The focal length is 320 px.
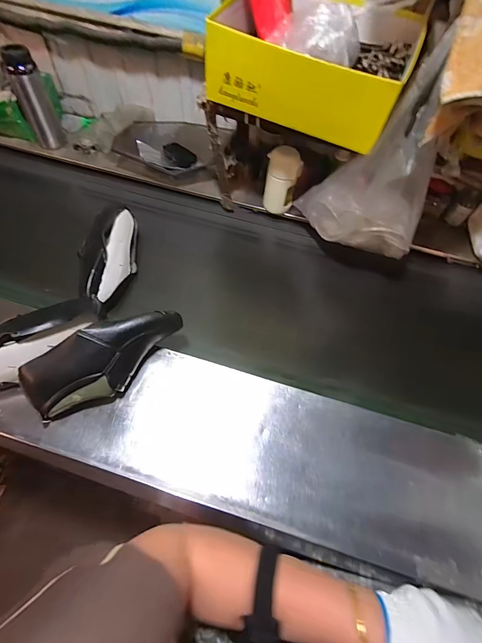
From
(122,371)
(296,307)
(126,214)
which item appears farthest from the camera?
(296,307)

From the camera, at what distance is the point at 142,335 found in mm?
534

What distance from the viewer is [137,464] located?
50.9cm

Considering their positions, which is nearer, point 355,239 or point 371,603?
point 371,603

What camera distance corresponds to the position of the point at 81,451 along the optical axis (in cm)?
51.0

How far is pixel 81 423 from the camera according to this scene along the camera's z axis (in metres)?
0.535

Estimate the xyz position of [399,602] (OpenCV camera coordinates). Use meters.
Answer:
(0.155, 0.275, 0.314)

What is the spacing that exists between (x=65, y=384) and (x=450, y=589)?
0.637 meters

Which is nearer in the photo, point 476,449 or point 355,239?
point 476,449

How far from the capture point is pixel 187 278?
86.4 cm

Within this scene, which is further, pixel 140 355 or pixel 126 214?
pixel 126 214

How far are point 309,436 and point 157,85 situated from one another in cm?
100.8

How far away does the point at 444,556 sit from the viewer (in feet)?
1.559

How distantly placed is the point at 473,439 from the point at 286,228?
62.9 centimetres

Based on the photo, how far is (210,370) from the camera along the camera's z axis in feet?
1.996

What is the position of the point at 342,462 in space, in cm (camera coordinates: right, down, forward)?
(17.1, 23.6, 53.7)

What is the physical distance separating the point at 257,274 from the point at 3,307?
682 mm

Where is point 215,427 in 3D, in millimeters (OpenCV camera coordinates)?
(-45, 186, 565)

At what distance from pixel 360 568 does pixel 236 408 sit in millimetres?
305

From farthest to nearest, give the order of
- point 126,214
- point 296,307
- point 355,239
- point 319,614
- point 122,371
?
point 296,307 → point 126,214 → point 355,239 → point 122,371 → point 319,614

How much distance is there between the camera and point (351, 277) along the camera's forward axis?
81.6 centimetres

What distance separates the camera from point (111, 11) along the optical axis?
794mm

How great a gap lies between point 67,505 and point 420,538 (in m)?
1.170
